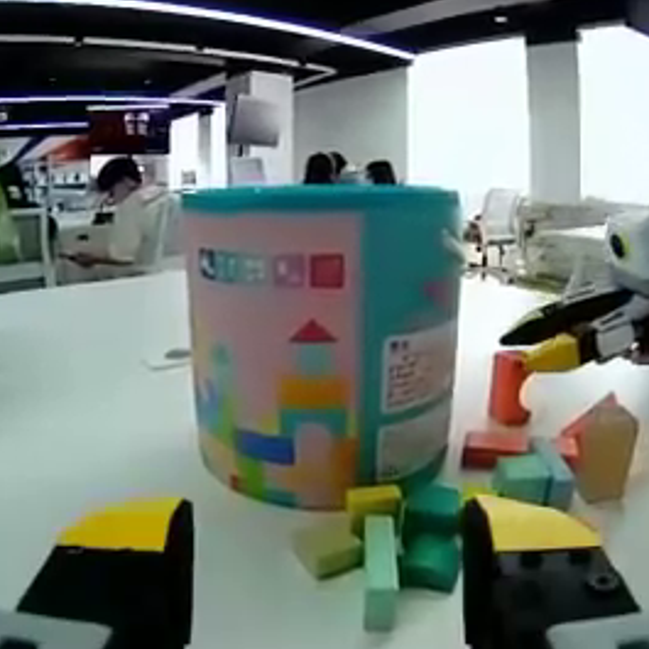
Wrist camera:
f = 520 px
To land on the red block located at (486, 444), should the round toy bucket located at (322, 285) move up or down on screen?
down
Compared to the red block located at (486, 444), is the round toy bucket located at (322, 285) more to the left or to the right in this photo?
left
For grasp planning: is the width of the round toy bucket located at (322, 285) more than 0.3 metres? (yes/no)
No.
